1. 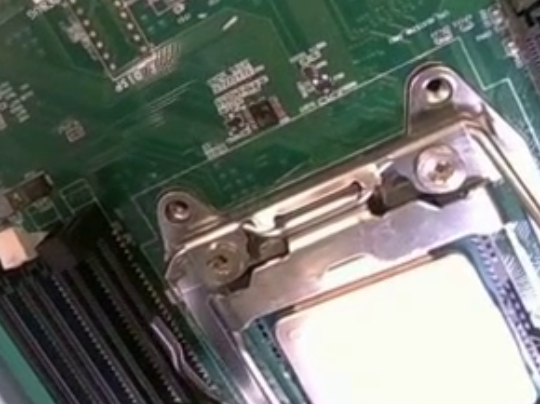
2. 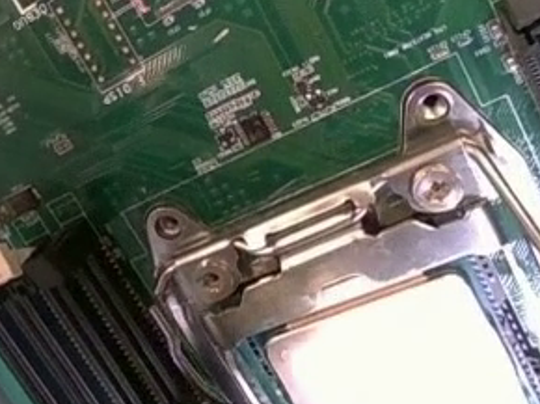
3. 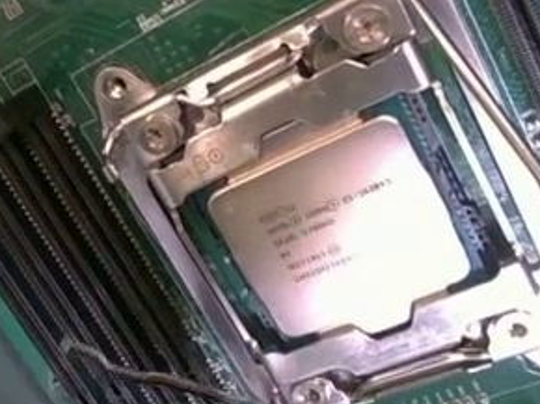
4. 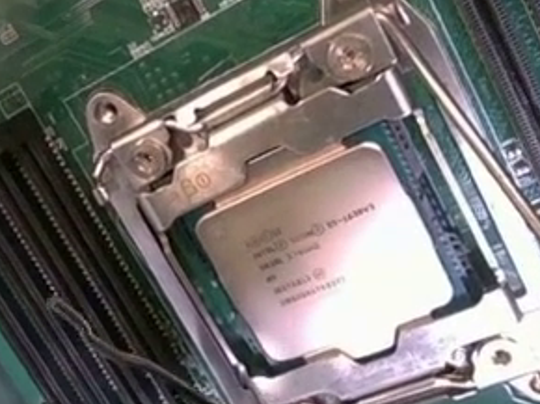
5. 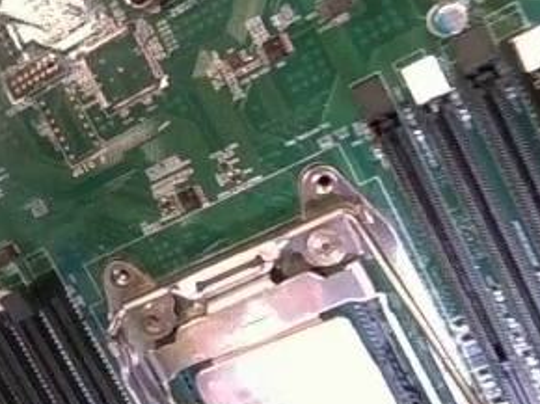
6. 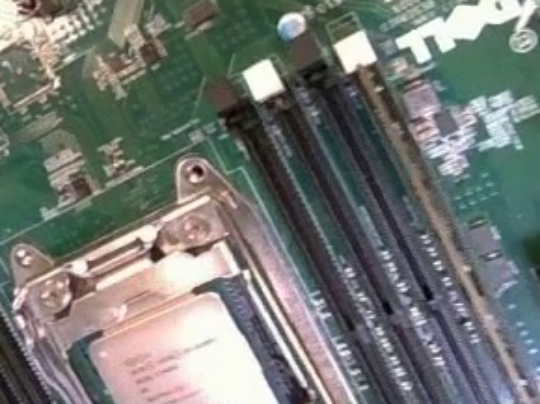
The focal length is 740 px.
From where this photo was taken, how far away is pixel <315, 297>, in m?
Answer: 0.197 m
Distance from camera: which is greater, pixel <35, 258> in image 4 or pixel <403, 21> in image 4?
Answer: pixel <35, 258> in image 4
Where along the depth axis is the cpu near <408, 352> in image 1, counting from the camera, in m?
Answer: 0.157 m
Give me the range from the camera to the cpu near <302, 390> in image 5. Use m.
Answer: 0.181 m
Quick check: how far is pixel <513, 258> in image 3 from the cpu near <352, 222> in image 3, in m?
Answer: 0.032 m
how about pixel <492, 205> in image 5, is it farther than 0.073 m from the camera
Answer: yes
